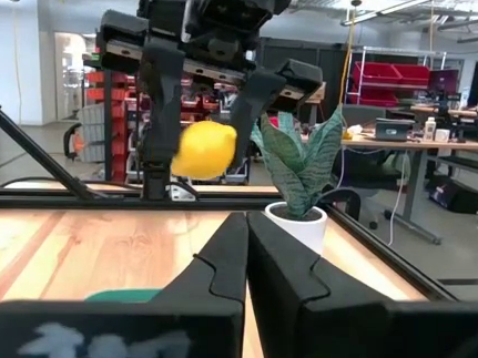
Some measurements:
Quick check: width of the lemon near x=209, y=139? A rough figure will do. 41 millimetres.
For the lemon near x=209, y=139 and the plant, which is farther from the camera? The plant.
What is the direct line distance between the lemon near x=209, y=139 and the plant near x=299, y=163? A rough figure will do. 267 millimetres.
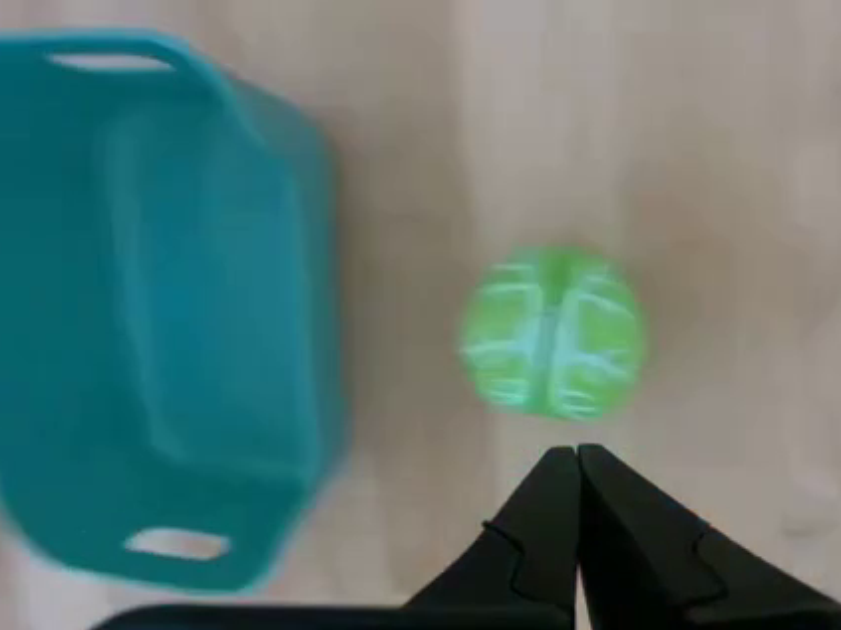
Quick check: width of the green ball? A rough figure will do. 49 millimetres.
